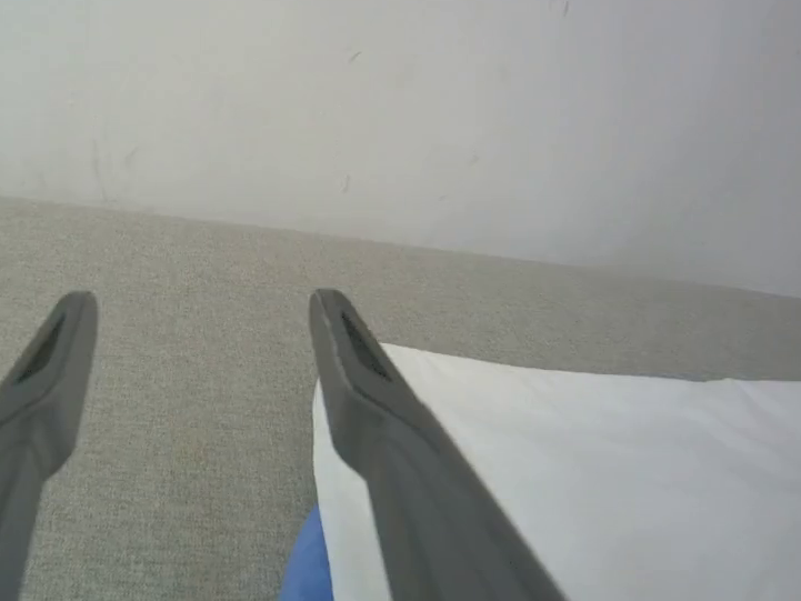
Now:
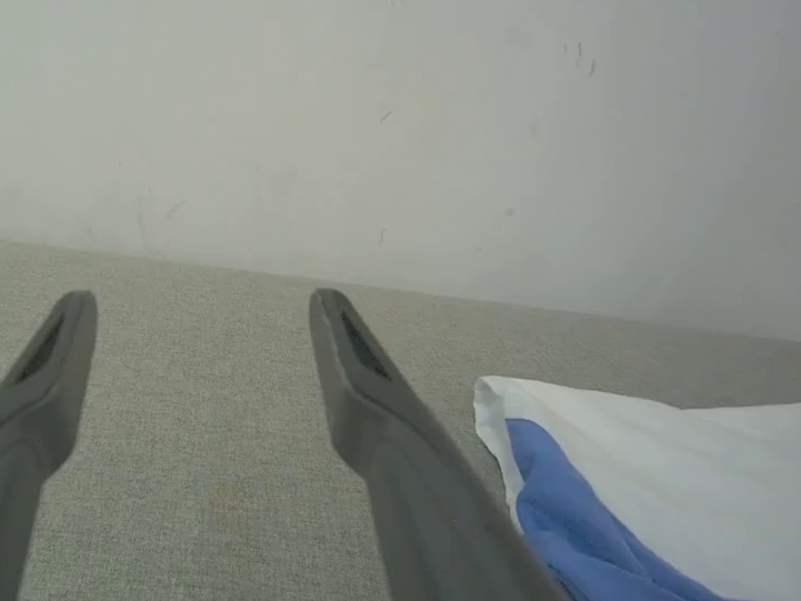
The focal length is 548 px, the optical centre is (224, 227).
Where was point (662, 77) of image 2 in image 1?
[634, 22]
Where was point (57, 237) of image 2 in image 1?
[6, 184]
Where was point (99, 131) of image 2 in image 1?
[48, 70]
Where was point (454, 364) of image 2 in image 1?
[420, 318]
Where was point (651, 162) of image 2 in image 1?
[616, 110]
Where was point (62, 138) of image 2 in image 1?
[8, 77]
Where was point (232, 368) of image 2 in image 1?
[194, 326]
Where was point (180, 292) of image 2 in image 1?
[138, 245]
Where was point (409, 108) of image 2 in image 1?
[378, 49]
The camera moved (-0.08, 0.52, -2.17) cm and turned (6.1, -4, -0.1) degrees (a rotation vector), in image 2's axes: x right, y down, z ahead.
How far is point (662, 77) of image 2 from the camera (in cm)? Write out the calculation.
Same point in image 1: (634, 22)
Lens distortion: too large to triangulate
Estimated depth ≈ 50.9 cm
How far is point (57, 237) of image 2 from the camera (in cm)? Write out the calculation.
Same point in image 1: (6, 184)
Lens distortion: small
Corrected for the turn = (6, 184) rotated by (-6.1, 4, 0.1) degrees = (50, 242)
Disparity in x = 50 - 57 = -7 px, too small to triangulate
Estimated depth ≈ 61.4 cm
